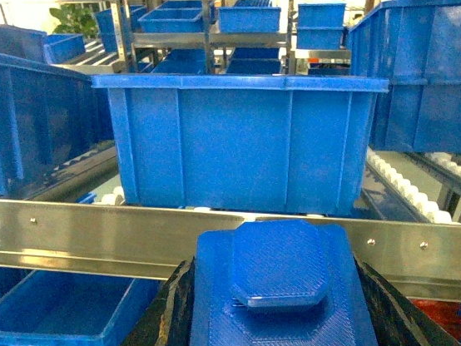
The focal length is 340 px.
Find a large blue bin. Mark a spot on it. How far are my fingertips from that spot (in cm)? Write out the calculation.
Where the fingertips would meet: at (272, 274), depth ≈ 10.0 cm
Large blue bin: at (33, 118), depth ≈ 47.8 cm
Ahead = object depth − fingertip depth = 47.8 − 10.0 = 37.8 cm
Right of the fingertips ≈ -30.7 cm
Down from the fingertips ≈ -13.8 cm
Total distance = √(ahead² + right² + down²) = √(37.8² + (-30.7)² + (-13.8)²) = 50.6 cm
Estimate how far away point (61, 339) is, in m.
0.74
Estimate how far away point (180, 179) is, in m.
0.44
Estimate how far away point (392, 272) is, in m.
0.39
